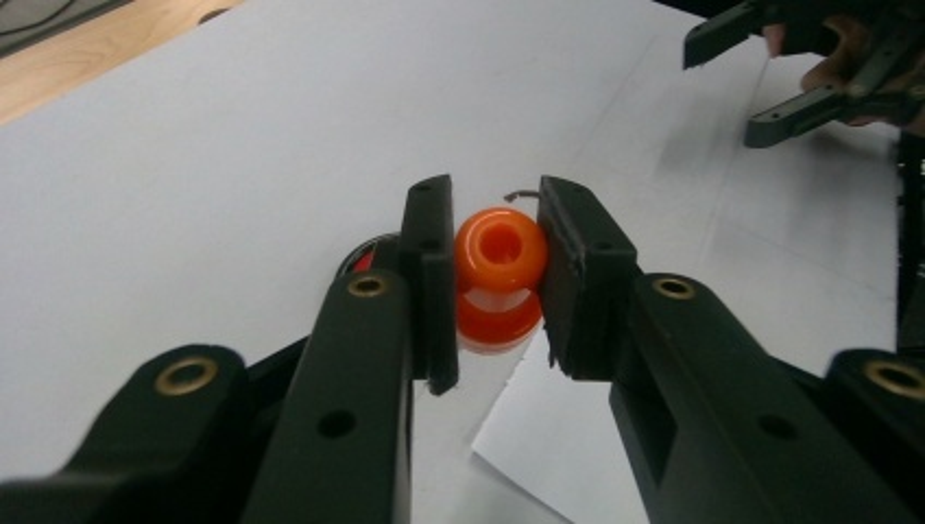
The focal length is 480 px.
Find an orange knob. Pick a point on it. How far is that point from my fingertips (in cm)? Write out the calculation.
Where the fingertips would meet: pixel (483, 241), depth ~ 10.8 cm
Orange knob: pixel (498, 236), depth ~ 10.6 cm
Forward = object depth - fingertip depth = 10.6 - 10.8 = -0.2 cm
Right of the fingertips ~ 0.3 cm
Down from the fingertips ~ -0.1 cm
Straight-line distance = sqrt(forward**2 + right**2 + down**2) = sqrt((-0.2)**2 + 0.3**2 + (-0.1)**2) = 0.4 cm
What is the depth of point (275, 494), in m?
0.045
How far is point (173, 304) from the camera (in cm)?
22.1
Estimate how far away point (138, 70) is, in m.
0.308
